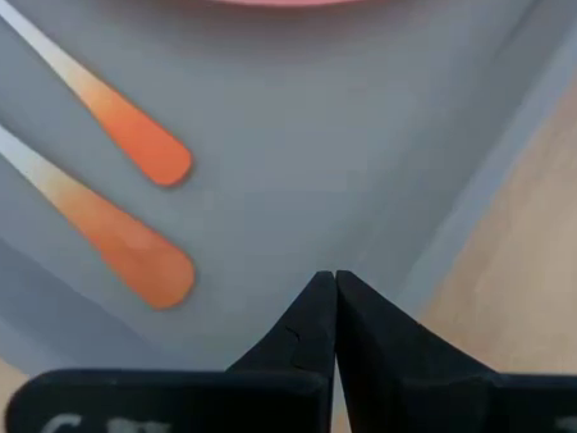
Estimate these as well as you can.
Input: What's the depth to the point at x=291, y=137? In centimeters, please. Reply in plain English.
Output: From the lens, the point at x=291, y=137 is about 15.6 centimeters away.
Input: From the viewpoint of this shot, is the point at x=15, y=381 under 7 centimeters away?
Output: no
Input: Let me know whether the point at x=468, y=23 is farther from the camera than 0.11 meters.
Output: yes
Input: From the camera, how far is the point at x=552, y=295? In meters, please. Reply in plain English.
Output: The point at x=552, y=295 lies at roughly 0.167 meters from the camera.
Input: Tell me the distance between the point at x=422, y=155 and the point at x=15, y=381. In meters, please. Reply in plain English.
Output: Measured in 3D, the distance from the point at x=422, y=155 to the point at x=15, y=381 is 0.165 meters.
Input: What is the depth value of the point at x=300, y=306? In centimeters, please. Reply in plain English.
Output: In camera coordinates, the point at x=300, y=306 has a depth of 8.3 centimeters.
